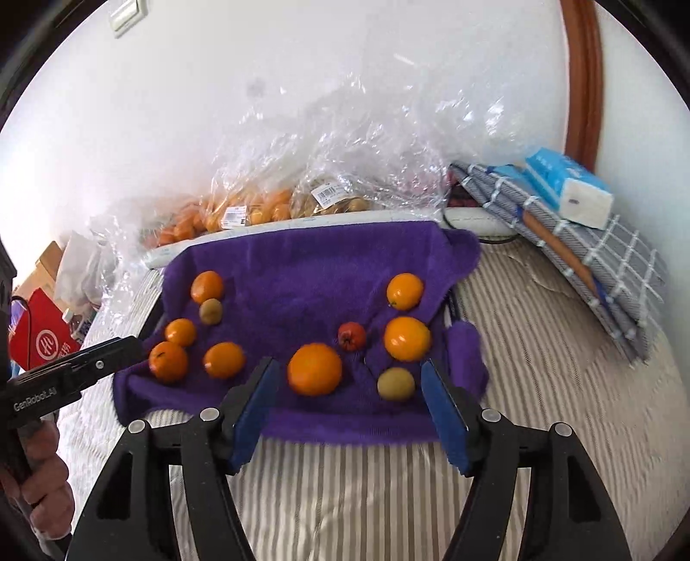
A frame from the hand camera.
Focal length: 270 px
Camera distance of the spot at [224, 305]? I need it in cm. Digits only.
27.4

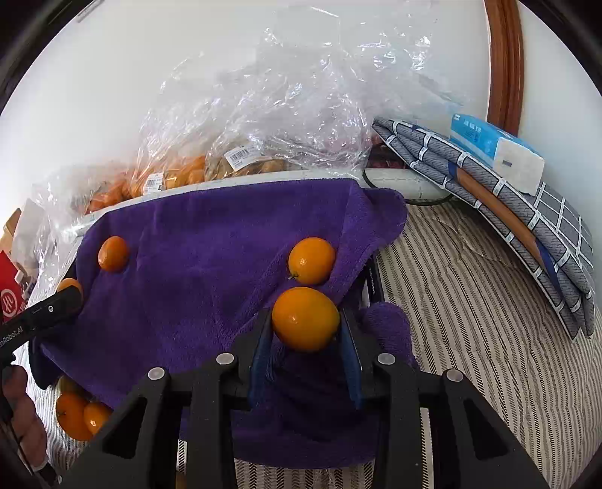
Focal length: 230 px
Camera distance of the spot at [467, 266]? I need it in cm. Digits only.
16.5

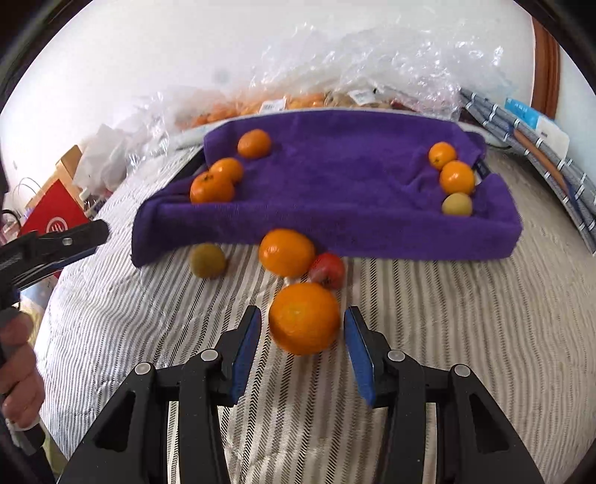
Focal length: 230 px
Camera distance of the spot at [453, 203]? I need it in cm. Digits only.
14.6

